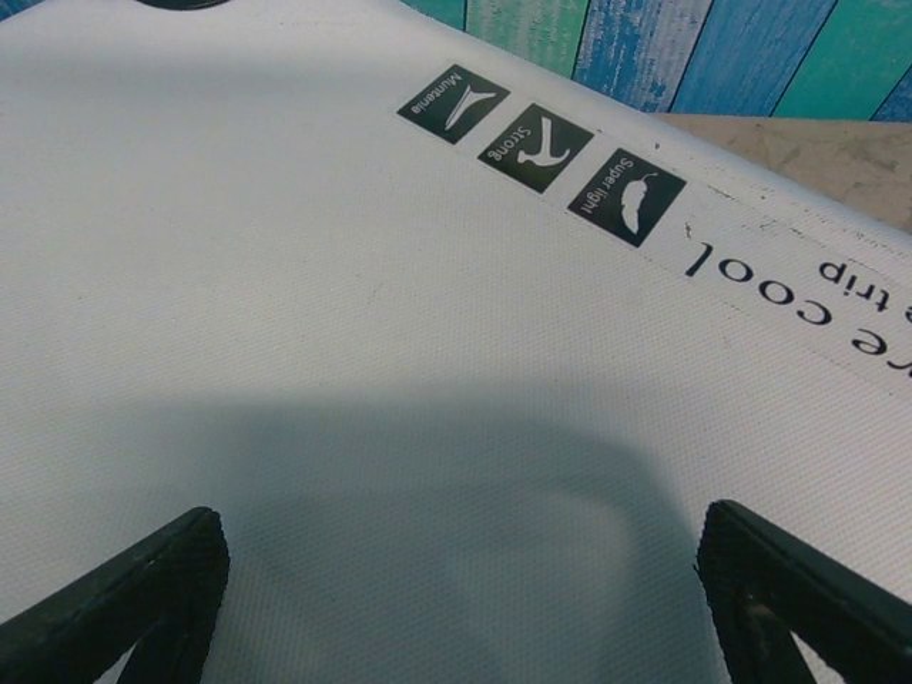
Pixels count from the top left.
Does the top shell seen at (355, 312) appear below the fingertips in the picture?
no
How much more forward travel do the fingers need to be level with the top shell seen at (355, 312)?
about 2.1 inches
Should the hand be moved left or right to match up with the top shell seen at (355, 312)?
left
